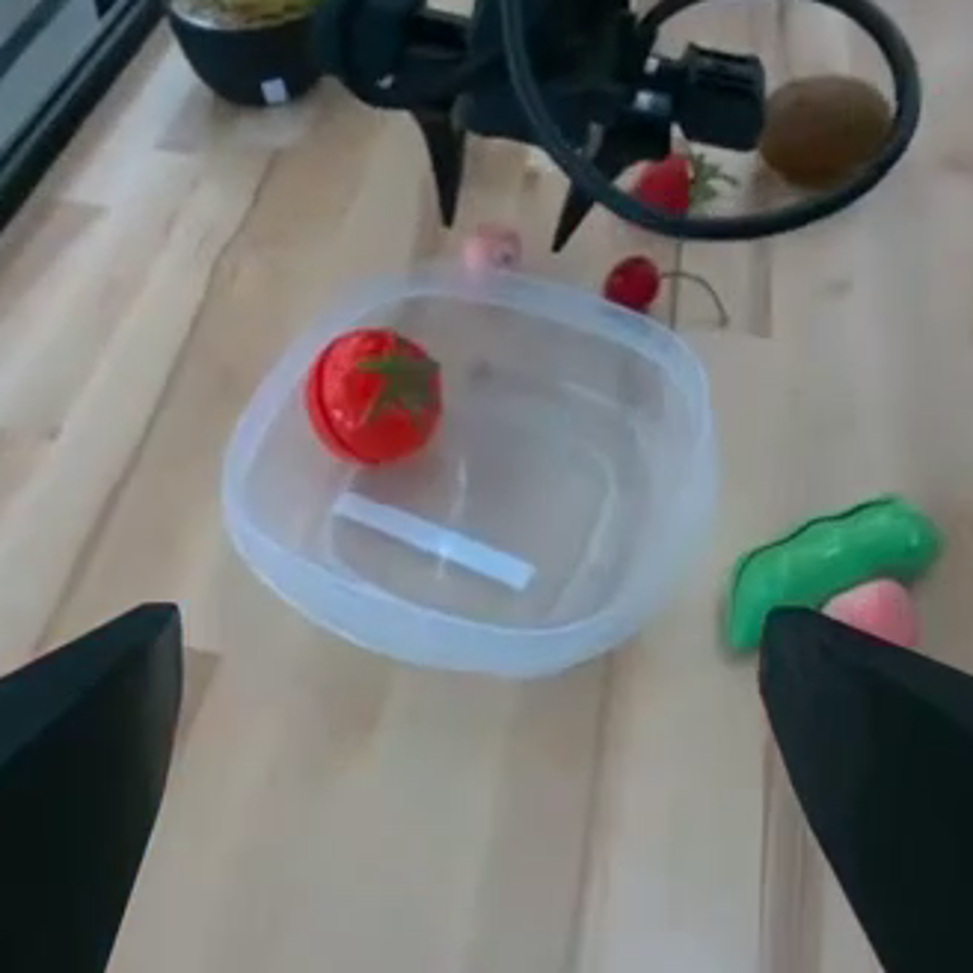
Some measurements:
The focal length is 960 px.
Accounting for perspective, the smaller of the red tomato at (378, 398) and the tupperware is the red tomato.
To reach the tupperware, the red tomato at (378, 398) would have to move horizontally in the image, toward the right.
